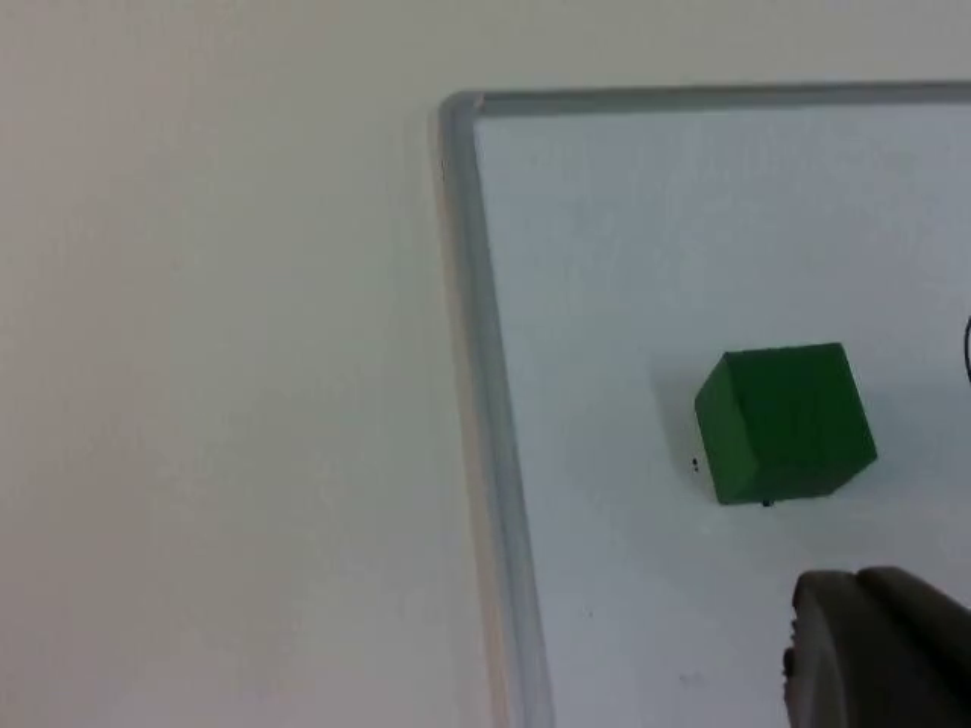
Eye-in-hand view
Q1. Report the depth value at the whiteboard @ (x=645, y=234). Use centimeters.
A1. 46.0 centimeters.

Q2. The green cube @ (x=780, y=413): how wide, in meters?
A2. About 0.064 meters.

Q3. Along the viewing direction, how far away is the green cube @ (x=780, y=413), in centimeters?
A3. I'd estimate 35.2 centimeters.

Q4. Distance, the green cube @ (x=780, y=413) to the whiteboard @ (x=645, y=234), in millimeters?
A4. Roughly 141 millimeters in a straight line.

